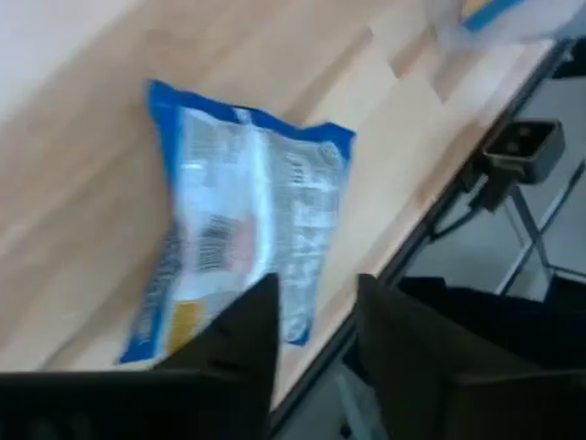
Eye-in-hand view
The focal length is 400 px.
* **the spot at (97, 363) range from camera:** 8.4 inches
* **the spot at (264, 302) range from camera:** 3.4 inches
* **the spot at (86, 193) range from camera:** 7.6 inches
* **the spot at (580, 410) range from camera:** 1.4 inches
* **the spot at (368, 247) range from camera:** 12.5 inches
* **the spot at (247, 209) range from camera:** 8.1 inches
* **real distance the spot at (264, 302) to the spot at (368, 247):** 9.4 inches
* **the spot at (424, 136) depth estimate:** 12.9 inches
